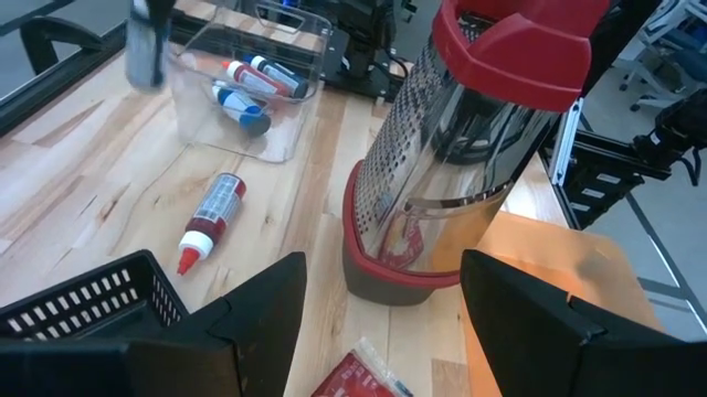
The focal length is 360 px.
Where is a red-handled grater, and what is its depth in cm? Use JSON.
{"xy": [494, 82], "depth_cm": 19.5}
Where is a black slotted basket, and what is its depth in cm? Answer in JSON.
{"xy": [118, 301], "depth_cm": 28.9}
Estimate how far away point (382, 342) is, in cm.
34.3
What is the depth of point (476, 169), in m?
0.24
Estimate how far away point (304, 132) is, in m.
0.53
